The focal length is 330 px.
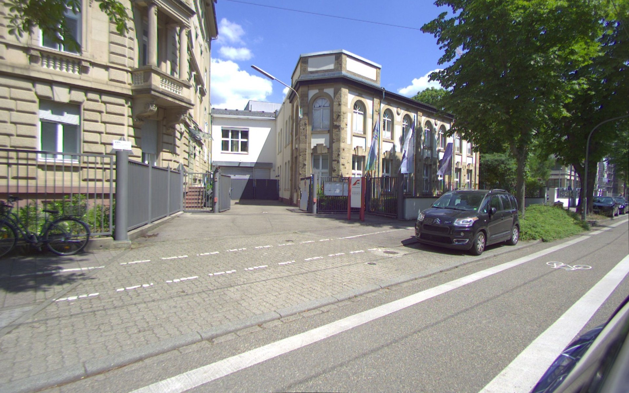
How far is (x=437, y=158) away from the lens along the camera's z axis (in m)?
27.8

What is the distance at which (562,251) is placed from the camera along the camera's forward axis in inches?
343

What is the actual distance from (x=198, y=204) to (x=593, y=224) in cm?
1984

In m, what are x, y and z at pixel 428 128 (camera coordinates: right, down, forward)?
(9.93, -5.17, 27.21)

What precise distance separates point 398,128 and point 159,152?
1665 cm

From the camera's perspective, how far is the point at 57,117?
11.3 metres

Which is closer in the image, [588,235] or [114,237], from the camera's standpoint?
[114,237]

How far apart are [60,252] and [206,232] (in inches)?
142

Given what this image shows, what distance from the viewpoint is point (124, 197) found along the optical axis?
730 centimetres

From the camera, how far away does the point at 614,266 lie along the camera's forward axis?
676cm

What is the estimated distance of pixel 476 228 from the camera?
8.06 metres

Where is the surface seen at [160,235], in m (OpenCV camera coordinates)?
(-4.04, 1.10, 8.75)

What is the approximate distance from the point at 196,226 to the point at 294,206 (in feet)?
35.6

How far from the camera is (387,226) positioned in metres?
12.1

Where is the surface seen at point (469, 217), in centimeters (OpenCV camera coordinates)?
(404, 59, 822)

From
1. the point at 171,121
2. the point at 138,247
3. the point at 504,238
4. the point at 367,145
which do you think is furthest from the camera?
the point at 367,145

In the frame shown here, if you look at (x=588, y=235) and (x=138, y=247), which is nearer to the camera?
(x=138, y=247)

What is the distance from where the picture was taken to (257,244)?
802 centimetres

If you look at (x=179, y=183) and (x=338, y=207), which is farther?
(x=338, y=207)

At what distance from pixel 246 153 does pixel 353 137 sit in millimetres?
17823

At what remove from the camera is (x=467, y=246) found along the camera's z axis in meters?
8.16

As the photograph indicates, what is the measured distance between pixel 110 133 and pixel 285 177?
17.7 m

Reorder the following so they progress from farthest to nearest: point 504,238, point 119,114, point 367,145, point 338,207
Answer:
point 367,145 > point 338,207 > point 119,114 > point 504,238
